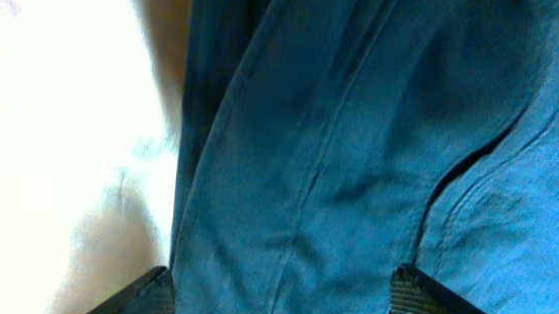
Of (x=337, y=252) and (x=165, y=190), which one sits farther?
(x=337, y=252)

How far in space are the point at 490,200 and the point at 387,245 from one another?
0.057 metres

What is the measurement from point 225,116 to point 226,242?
0.063m

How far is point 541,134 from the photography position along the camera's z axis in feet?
0.484

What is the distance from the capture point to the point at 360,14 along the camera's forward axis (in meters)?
0.118

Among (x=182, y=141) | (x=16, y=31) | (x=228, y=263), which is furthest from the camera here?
(x=228, y=263)

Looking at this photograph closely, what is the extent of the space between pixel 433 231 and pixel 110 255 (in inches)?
6.27

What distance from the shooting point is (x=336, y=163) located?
0.475 ft

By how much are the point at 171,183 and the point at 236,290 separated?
0.074 metres

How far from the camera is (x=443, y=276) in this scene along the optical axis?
0.606 ft

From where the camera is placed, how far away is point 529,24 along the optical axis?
12.6cm

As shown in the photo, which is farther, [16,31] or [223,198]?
[223,198]

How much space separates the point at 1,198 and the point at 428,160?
6.95 inches

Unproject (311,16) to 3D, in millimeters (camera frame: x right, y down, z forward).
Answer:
(11, -48, 113)

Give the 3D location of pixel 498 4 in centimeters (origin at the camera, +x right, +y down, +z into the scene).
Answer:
(8.2, -5.7, 12.3)

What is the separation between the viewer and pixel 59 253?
14.1cm

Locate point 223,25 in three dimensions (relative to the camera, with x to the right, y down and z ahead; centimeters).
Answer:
(-1.9, -4.4, 11.1)

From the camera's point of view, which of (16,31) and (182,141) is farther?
(182,141)

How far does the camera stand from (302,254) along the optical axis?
169 mm

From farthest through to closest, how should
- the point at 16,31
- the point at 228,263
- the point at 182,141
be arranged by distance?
the point at 228,263 → the point at 182,141 → the point at 16,31

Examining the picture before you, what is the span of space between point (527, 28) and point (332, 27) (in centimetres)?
7.8

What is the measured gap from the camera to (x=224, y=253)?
159 millimetres

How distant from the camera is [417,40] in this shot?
4.95 inches
